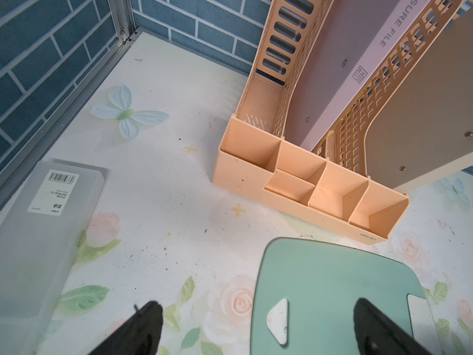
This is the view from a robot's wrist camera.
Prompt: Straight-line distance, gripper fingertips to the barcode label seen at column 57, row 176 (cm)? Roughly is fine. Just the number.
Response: 31

